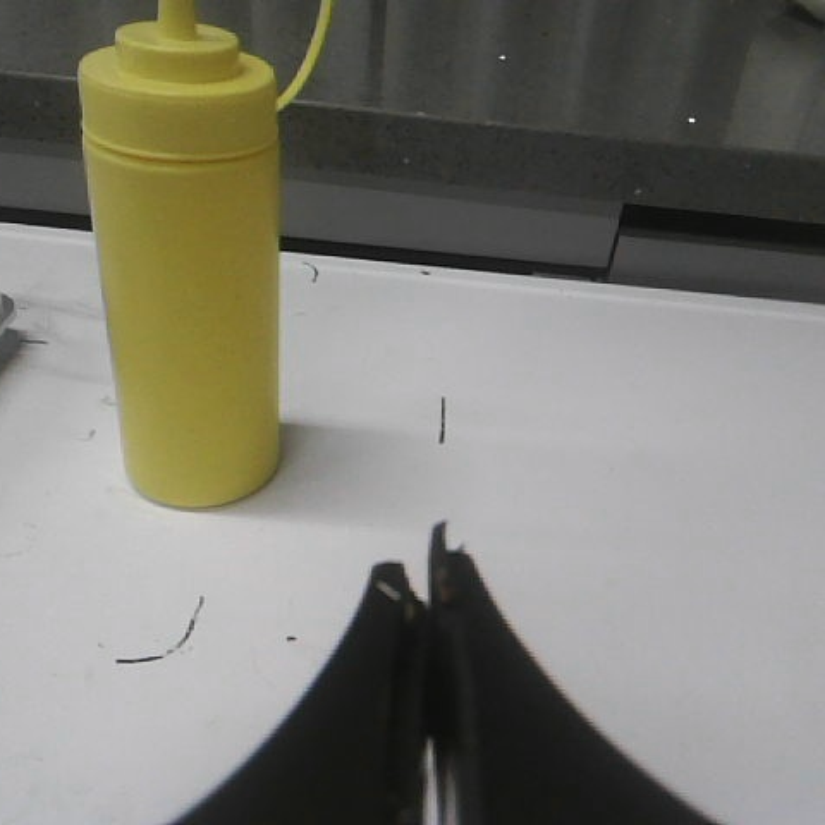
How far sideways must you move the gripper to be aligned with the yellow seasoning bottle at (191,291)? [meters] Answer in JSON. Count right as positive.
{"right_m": -0.076}

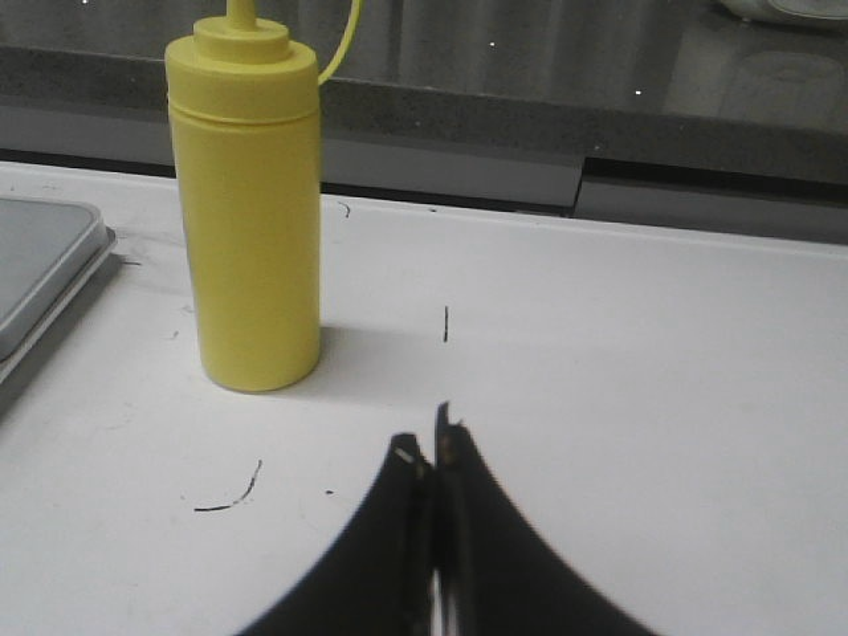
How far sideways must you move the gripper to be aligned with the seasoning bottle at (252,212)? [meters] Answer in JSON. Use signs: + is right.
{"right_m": -0.075}

